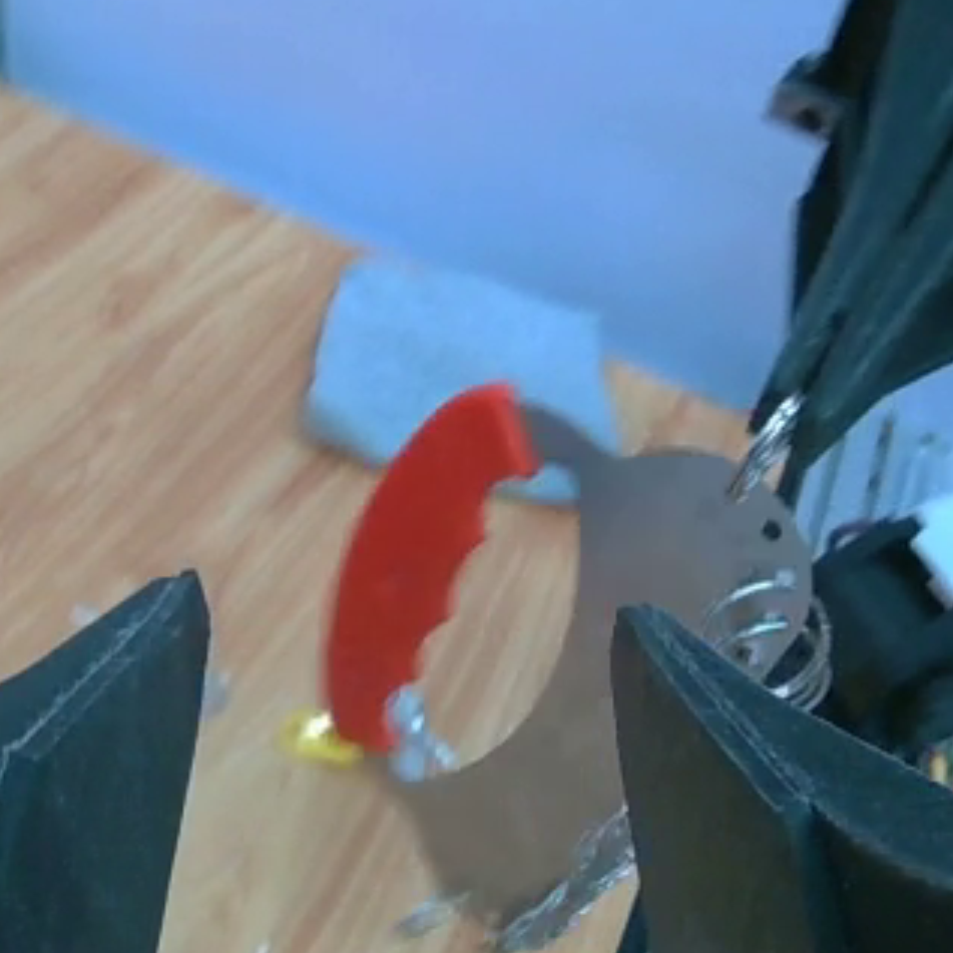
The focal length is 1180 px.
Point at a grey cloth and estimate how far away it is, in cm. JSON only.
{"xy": [410, 335], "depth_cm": 76.7}
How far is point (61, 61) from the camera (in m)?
0.944
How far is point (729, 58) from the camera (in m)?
0.731
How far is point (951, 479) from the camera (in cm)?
80.5
